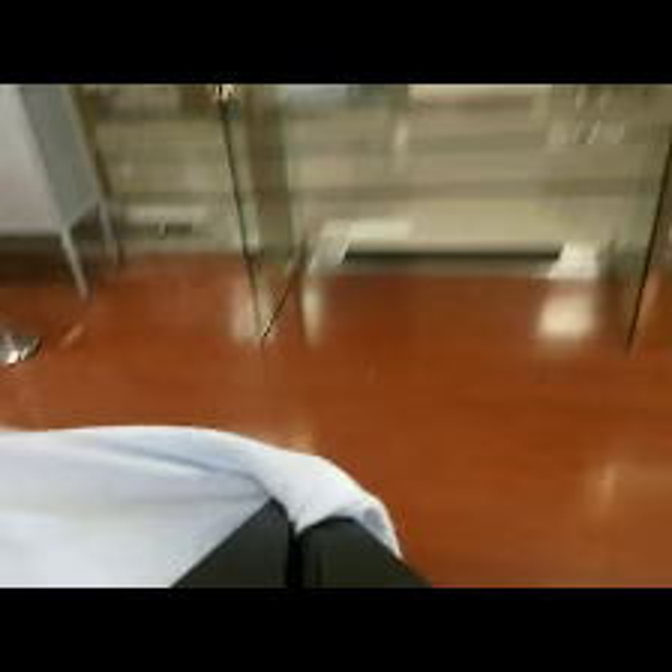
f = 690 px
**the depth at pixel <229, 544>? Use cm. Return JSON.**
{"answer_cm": 15.2}

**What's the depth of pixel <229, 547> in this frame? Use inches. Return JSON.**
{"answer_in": 5.9}

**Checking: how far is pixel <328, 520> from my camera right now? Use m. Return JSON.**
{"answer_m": 0.168}

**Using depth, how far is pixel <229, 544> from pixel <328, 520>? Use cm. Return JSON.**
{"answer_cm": 2.8}

